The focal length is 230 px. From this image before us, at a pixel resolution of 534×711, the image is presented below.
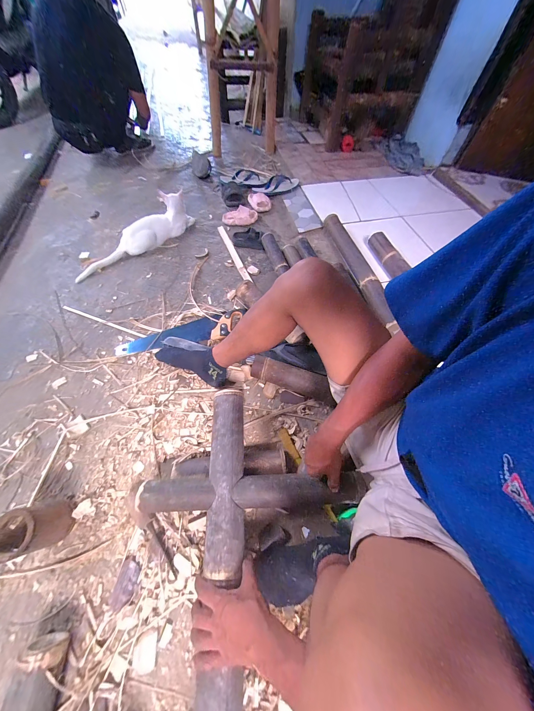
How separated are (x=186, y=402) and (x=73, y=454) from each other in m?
0.316

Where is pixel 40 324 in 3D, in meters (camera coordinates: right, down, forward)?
(-0.812, -0.110, 0.811)

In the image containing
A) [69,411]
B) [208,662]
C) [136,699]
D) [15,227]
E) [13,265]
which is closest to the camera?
[208,662]

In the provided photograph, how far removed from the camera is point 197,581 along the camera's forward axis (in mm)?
429

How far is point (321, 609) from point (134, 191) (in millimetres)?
1654

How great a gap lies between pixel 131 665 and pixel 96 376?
26.10 inches

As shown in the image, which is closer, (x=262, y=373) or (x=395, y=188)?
(x=262, y=373)

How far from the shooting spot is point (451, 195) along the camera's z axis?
1.117 meters

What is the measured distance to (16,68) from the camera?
139.1 cm

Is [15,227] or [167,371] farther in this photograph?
[15,227]

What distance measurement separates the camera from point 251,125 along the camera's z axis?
5.011 ft

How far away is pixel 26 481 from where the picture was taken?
57.1 cm

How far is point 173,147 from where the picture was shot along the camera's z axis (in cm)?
143.4

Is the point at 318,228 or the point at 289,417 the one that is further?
the point at 318,228

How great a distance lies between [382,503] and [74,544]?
666mm

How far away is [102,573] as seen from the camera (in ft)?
1.615

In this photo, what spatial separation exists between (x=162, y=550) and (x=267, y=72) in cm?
216.5

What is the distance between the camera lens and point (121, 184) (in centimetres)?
119.6

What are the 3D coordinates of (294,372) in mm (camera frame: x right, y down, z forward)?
(82, 50, 660)

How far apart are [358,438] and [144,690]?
60.9 centimetres

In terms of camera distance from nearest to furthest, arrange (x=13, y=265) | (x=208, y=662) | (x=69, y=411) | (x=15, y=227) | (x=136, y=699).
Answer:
(x=208, y=662) < (x=136, y=699) < (x=69, y=411) < (x=13, y=265) < (x=15, y=227)

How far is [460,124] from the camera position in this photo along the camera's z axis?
132.2 cm

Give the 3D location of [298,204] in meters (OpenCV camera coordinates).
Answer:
(0.161, -0.764, 1.142)
